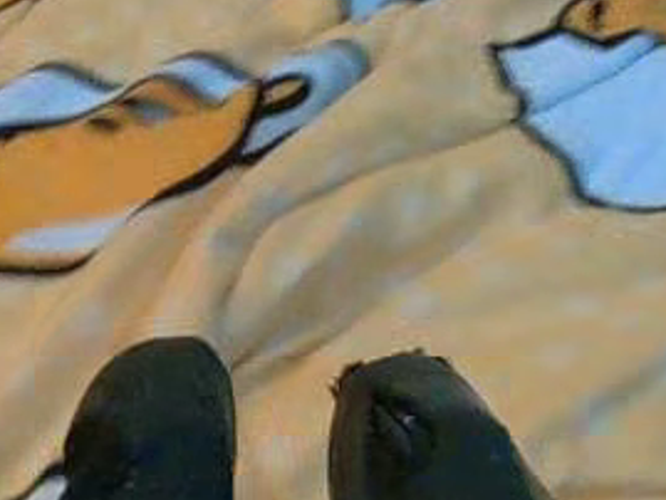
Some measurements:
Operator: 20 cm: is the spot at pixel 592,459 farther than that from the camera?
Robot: yes
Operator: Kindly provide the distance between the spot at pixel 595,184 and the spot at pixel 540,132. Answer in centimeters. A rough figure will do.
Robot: around 3 cm
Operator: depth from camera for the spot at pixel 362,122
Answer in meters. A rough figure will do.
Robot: around 0.35 m
